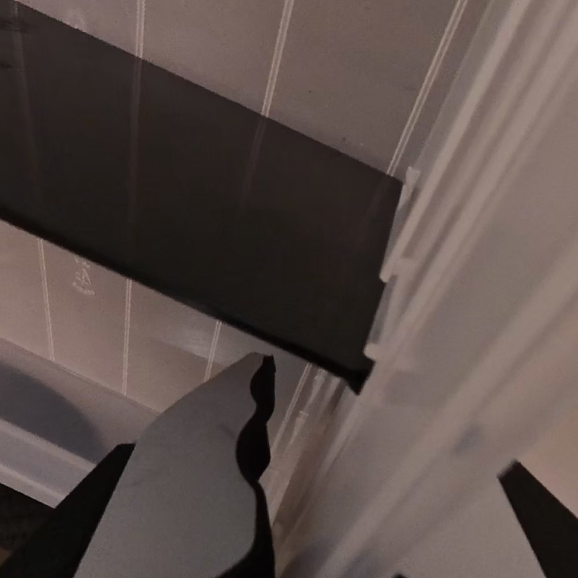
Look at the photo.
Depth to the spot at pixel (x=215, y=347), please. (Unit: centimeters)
Approx. 17.6 centimeters
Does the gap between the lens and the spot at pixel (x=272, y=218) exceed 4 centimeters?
Yes
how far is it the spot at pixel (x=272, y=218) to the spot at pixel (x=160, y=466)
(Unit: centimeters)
Approx. 5.0 centimeters
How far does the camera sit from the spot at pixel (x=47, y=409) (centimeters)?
Approx. 20.3 centimeters
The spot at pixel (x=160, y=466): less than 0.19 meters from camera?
Yes
